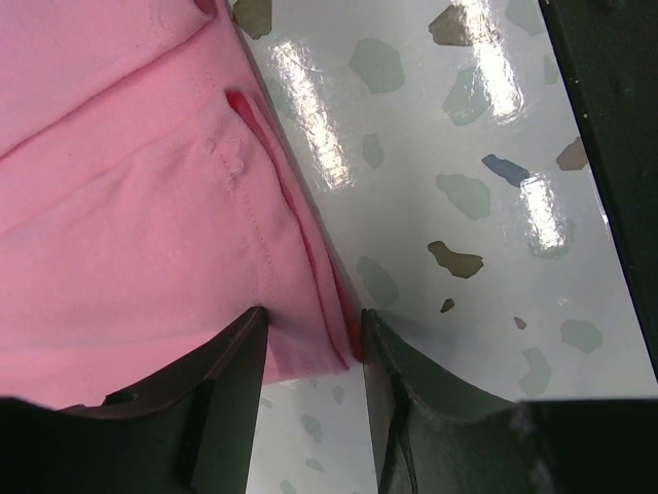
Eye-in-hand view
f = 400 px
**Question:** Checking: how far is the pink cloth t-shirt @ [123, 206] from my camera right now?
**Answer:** That's 16 cm.

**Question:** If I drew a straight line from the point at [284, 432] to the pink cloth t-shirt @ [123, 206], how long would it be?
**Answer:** About 12 cm, straight-line.

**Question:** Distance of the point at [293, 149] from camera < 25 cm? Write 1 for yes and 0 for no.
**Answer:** 1

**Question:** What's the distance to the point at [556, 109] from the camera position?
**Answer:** 12 cm, roughly.

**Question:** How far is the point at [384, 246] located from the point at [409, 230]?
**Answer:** I'd say 1 cm.

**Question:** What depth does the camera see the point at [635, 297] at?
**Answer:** 13 cm, roughly.

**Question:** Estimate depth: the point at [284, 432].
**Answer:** 17 cm.

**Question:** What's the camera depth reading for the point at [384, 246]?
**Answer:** Depth: 14 cm.

